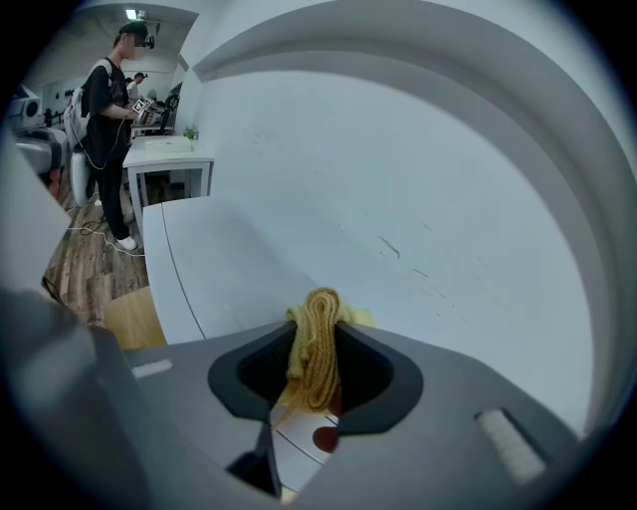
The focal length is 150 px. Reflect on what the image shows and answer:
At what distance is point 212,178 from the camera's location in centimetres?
92.2

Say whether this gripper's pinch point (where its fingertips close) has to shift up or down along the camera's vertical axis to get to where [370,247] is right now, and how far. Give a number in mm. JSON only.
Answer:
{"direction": "up", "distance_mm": 62}

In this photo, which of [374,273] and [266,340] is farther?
[374,273]

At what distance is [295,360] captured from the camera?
91 millimetres

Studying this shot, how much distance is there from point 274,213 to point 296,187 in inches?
6.24

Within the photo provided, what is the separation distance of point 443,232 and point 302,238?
0.431 m

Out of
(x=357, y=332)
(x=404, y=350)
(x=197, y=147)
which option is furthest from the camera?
(x=197, y=147)

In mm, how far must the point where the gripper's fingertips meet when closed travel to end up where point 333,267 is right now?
392

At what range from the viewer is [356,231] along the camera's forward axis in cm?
41.6

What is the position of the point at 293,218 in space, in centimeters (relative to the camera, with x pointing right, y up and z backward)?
(-9.0, 11.9, -54.2)

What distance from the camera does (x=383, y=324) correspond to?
43.5 centimetres

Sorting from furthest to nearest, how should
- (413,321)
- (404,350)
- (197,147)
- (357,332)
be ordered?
(197,147)
(413,321)
(357,332)
(404,350)

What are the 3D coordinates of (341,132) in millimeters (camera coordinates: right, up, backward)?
(69, 331, -356)

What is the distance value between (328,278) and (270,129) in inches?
24.79

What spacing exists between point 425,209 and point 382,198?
0.107m

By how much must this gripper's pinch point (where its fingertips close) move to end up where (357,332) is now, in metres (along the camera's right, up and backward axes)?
(0.032, 0.002, 0.021)

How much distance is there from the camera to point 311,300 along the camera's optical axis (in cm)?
10.8

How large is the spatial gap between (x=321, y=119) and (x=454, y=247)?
1.668 ft

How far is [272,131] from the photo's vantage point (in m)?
0.494

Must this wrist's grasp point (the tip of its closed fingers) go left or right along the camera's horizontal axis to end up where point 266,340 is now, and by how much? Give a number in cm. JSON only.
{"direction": "left", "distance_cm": 2.2}

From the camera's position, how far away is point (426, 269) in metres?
0.327

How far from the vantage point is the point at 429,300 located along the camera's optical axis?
1.106ft

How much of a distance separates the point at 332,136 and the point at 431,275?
464 mm

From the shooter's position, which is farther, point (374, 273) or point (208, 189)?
point (208, 189)

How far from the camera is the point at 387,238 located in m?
0.369

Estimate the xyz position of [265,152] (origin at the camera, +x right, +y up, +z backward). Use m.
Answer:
(-0.218, 0.409, -0.544)
